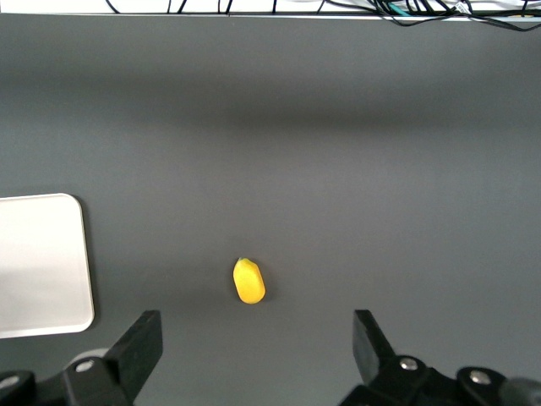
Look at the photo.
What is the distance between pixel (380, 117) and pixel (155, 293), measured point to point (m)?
That's roughly 0.517 m.
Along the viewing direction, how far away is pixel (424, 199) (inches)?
23.7 in or so.
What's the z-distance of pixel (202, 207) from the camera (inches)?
23.7 in or so.
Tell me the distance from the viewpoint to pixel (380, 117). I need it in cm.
It's about 59.0 cm away.
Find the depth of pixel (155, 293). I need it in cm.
That's 62.1 cm.
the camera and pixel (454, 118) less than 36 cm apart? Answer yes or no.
No
